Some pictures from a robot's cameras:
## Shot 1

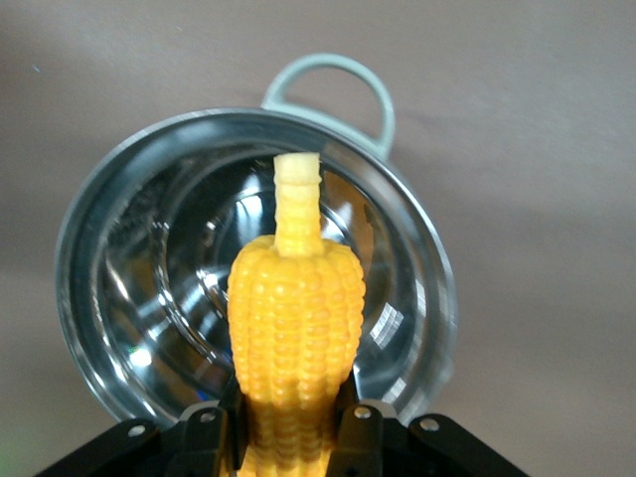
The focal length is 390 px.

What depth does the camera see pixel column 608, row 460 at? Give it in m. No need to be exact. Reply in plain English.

About 0.38 m from the camera.

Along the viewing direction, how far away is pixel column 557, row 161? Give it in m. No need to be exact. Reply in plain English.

Around 0.31 m.

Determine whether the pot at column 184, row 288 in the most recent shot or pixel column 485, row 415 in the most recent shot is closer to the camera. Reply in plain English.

The nearer one is the pot at column 184, row 288 in the most recent shot.

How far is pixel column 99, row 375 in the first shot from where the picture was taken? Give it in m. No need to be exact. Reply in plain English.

Around 0.25 m.

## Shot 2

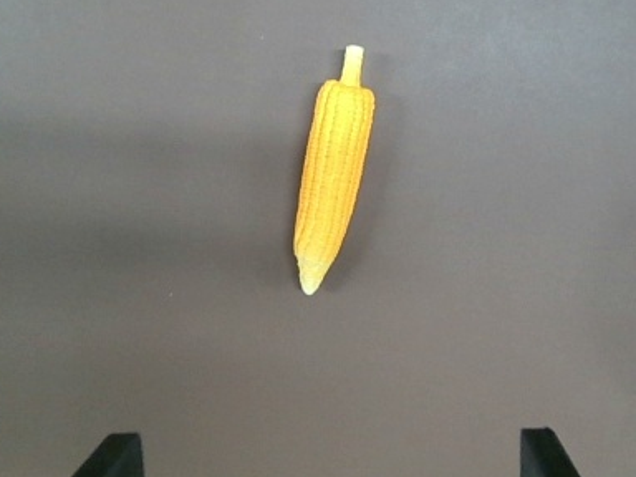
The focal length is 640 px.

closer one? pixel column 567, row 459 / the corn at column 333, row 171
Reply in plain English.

That's pixel column 567, row 459.

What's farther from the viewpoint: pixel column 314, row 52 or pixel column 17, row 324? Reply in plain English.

Pixel column 17, row 324 is further away.

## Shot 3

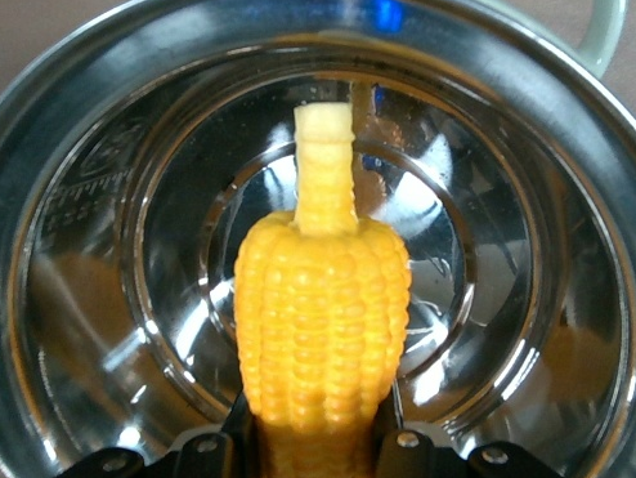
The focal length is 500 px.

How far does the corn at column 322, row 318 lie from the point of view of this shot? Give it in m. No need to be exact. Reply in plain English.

Approximately 0.12 m.

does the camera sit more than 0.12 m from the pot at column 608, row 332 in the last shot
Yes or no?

Yes

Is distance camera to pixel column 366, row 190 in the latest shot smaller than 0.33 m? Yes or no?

Yes

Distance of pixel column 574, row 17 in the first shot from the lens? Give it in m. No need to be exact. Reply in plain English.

That's 0.29 m.

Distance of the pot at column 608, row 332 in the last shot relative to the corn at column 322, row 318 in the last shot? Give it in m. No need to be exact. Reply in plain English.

Around 0.11 m, point to point.

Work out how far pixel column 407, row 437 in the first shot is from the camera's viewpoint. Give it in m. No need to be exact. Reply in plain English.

0.11 m or so.

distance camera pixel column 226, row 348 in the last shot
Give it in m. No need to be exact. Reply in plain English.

Approximately 0.26 m.

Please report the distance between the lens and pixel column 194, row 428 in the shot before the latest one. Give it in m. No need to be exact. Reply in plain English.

0.63 m from the camera.

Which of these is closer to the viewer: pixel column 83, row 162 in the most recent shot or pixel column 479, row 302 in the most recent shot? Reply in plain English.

Closer: pixel column 83, row 162 in the most recent shot

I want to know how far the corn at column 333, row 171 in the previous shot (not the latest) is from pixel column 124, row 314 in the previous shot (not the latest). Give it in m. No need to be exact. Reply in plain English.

Around 0.24 m.

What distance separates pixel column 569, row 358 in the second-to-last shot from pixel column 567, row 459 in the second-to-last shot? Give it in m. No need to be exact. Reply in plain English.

It's about 0.49 m.

